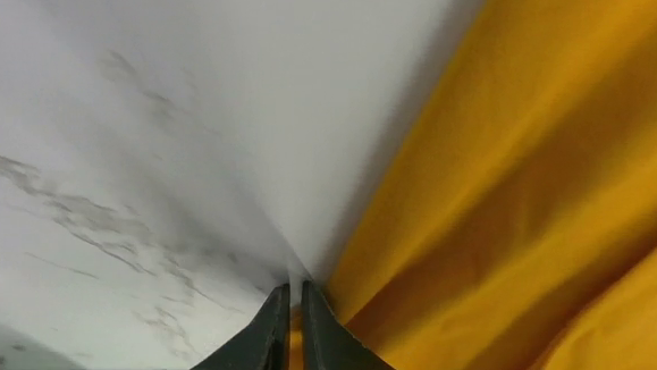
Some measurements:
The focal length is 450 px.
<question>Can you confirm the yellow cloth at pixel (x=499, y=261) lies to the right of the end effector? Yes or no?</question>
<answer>yes</answer>
